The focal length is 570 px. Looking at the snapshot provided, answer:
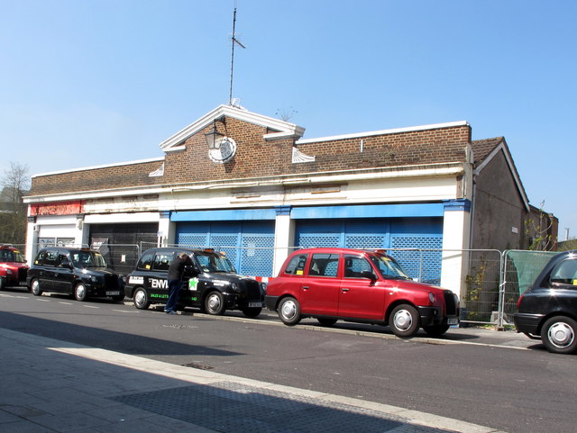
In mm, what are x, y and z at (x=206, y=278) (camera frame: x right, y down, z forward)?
(-2211, 1686, 15375)

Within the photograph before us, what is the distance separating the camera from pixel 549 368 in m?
8.45

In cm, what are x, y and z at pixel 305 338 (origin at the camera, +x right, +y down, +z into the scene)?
(33, 243, 1133)

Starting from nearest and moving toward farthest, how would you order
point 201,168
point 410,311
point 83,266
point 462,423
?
1. point 462,423
2. point 410,311
3. point 83,266
4. point 201,168

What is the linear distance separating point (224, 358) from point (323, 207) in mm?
11147

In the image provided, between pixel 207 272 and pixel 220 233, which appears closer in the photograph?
pixel 207 272

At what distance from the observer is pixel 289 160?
20.1 meters

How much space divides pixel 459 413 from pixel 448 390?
112 cm

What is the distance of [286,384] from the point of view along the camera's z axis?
6715mm

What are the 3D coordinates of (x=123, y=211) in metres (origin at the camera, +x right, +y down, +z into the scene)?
(-7.69, -0.21, 26.53)

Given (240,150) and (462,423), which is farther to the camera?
(240,150)

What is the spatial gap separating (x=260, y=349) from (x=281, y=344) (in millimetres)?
840

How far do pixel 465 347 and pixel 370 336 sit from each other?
2.03 m

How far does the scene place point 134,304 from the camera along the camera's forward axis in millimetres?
17266

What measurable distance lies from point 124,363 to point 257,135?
14853mm

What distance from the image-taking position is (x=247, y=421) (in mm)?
4898

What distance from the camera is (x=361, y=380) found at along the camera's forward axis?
281 inches

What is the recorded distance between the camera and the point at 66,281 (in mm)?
19547

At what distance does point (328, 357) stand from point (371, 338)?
124 inches

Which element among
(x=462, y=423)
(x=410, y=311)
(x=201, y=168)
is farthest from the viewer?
(x=201, y=168)

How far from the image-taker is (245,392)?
598 cm

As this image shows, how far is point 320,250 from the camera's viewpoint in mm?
13109

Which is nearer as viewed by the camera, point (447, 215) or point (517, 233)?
point (447, 215)
